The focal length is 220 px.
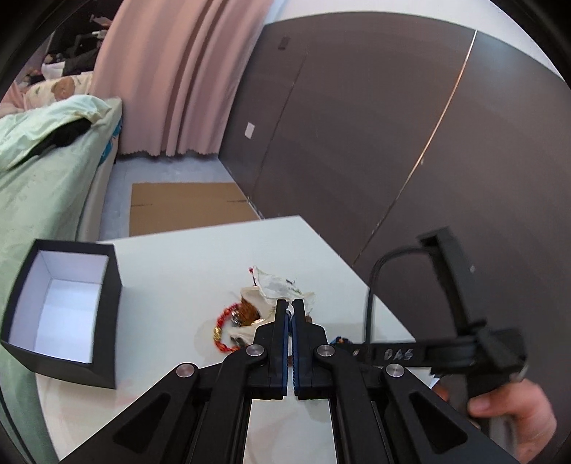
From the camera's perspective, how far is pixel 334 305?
27.5 cm

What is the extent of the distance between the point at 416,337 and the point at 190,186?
1.327 m

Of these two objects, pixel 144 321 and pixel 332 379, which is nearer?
pixel 332 379

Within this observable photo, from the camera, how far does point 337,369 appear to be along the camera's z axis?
0.211ft

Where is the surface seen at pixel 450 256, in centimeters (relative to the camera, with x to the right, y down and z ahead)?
(11.9, 1.5, 13.0)

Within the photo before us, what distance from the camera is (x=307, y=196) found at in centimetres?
91.1

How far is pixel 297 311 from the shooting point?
0.363ft

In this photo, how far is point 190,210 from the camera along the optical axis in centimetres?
104.6

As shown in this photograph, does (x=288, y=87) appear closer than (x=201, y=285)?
No

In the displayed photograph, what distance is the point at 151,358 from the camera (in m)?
0.146

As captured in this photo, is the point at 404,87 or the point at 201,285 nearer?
the point at 201,285

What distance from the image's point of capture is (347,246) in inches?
30.04

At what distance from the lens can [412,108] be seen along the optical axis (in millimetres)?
519

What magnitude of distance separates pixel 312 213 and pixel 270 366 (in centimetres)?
84.1

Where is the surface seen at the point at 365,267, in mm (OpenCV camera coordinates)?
(267, 115, 705)

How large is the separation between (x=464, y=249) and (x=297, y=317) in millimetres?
569

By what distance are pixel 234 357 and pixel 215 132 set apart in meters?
1.678

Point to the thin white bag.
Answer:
(282, 286)
